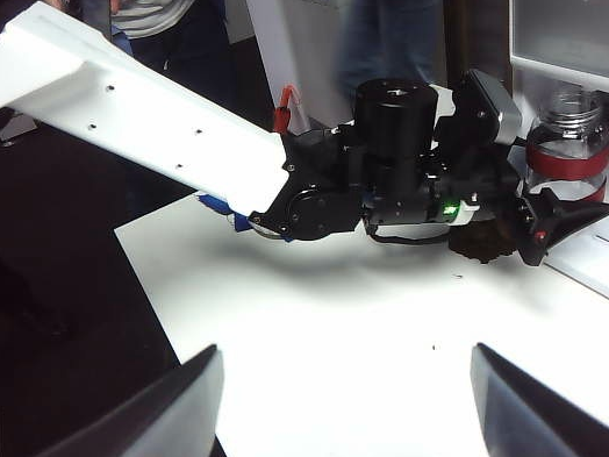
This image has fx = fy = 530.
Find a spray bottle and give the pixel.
No spray bottle in view, so I can't say.

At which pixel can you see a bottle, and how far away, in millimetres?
(567, 149), 413 millimeters

